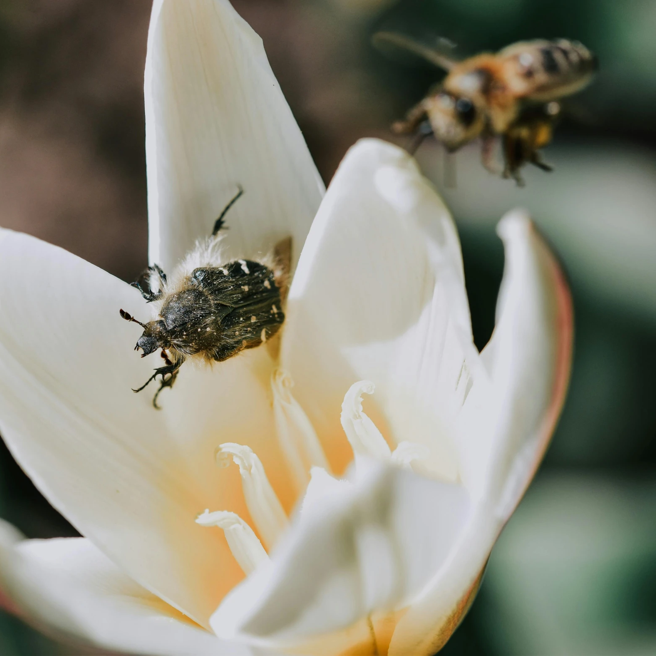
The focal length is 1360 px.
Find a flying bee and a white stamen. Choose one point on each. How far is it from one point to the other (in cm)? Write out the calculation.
Flying bee: at (497, 97), depth ≈ 8.7 cm
White stamen: at (295, 432), depth ≈ 9.9 cm
Offset in the image plane ≈ 2.5 cm
Depth offset = 9.9 - 8.7 = 1.2 cm
Distance = sqrt(offset in the image plane^2 + depth offset^2) = sqrt(2.5^2 + 1.2^2) = 2.8 cm
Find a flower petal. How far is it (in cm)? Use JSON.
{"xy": [86, 413], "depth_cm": 9.2}
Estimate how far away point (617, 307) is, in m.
0.123
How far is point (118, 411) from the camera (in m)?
0.094
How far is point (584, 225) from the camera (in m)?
0.124
